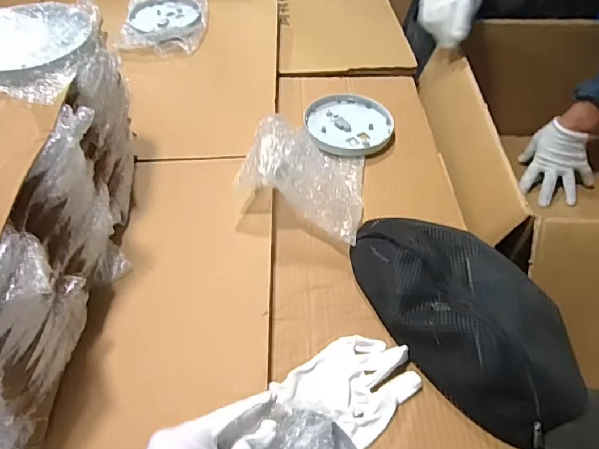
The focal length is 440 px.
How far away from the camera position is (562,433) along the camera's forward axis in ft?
3.312

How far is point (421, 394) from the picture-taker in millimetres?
441

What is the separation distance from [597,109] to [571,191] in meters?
0.152

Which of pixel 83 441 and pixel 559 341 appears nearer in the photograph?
pixel 83 441

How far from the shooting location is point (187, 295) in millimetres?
484

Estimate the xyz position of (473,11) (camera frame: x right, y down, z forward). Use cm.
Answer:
(26.4, -32.5, 69.5)

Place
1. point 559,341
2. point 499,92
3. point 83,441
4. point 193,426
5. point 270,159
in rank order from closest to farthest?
point 193,426 → point 83,441 → point 559,341 → point 270,159 → point 499,92

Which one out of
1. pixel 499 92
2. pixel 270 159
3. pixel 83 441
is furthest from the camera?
pixel 499 92

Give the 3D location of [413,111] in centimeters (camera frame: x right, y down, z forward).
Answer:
(18.4, -18.2, 72.6)

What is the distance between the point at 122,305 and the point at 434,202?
0.421m

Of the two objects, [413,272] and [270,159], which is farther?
[270,159]

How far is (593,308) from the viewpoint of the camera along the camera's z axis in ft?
1.751

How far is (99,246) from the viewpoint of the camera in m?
0.445

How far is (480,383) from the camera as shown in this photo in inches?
16.37

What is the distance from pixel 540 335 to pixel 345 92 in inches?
18.84

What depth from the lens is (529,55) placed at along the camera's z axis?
813mm

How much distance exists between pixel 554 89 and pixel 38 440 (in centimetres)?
92.8

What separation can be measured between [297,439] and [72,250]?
10.44 inches

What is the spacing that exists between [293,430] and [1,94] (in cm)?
40.4

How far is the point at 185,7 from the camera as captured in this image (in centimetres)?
84.5

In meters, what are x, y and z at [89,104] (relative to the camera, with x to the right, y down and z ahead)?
(-0.218, -0.124, 0.445)

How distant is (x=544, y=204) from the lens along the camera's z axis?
2.841 ft

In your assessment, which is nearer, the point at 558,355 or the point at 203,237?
the point at 558,355
